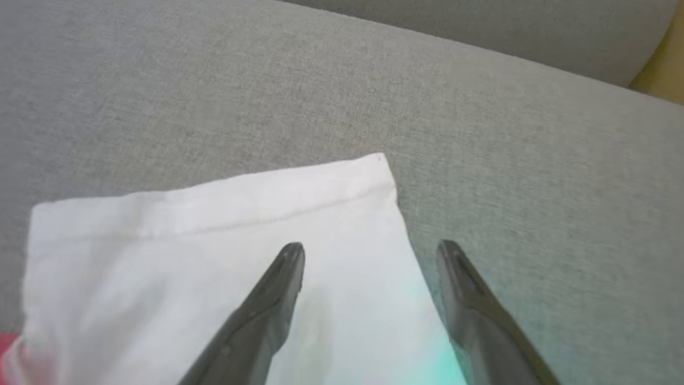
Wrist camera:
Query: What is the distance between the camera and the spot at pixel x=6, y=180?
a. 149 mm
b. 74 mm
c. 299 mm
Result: a
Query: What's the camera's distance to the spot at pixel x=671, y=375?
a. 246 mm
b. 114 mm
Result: b
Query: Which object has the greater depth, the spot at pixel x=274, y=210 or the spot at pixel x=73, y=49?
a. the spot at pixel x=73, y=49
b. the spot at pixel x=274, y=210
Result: a
